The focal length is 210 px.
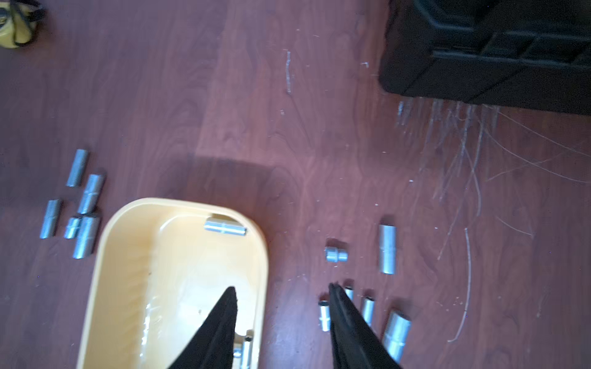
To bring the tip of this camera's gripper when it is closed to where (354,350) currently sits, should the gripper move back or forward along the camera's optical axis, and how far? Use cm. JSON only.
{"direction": "back", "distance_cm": 3.1}

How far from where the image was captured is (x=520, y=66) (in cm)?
15.6

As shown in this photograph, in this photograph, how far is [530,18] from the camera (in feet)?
0.41

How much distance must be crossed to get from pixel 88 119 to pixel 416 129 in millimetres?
420

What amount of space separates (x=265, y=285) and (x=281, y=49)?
257mm

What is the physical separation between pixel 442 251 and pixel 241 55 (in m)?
0.32

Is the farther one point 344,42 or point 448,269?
point 344,42

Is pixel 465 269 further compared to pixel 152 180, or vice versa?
pixel 152 180

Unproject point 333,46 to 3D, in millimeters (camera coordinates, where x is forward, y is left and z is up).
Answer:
(258, -58, 157)

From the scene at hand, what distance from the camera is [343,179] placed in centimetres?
24.5

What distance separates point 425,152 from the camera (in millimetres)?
238

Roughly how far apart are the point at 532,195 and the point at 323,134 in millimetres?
234

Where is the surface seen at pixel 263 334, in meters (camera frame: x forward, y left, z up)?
(0.237, 0.026, -0.163)

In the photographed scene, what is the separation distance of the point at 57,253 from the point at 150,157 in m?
0.17

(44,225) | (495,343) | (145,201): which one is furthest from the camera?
(44,225)

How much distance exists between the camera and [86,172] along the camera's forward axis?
27.3 cm

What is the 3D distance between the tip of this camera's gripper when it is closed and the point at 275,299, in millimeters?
163

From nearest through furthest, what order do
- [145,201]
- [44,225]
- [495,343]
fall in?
[145,201]
[495,343]
[44,225]

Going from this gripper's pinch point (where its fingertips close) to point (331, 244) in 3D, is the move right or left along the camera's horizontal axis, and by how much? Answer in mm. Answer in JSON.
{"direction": "right", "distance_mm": 50}

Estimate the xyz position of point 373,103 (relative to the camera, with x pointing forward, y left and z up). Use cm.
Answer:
(24.8, -10.3, 8.7)

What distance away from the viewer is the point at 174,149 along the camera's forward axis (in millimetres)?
265

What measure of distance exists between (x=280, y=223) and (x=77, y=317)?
0.28 meters

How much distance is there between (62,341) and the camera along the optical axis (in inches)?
10.09

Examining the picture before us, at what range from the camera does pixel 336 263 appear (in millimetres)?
237

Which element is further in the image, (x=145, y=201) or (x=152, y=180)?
(x=152, y=180)

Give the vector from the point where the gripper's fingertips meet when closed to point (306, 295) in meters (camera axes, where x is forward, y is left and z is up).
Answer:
(0.142, -0.021, -0.070)

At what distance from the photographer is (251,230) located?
7.37 inches
